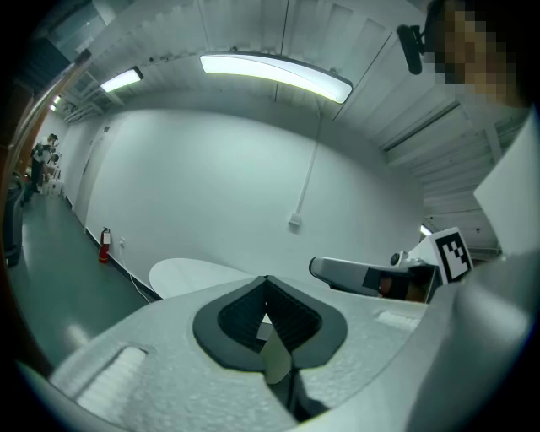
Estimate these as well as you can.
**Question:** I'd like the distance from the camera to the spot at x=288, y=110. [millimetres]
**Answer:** 1196

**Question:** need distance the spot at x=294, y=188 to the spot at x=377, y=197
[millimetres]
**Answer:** 1009

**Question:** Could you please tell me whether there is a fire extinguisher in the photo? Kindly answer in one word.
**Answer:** Yes

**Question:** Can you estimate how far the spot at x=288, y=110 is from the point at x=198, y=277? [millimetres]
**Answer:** 1772

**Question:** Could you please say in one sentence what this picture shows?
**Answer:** This fisheye view shows a dark gripper above a pale textured surface, with a second device bearing a black-and-white square marker to the right, in a white-walled room with a green floor and bright ceiling lights.

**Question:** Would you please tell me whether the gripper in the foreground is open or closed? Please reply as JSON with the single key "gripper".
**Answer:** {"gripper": "closed"}

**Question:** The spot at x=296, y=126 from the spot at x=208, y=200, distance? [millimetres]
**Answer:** 1161

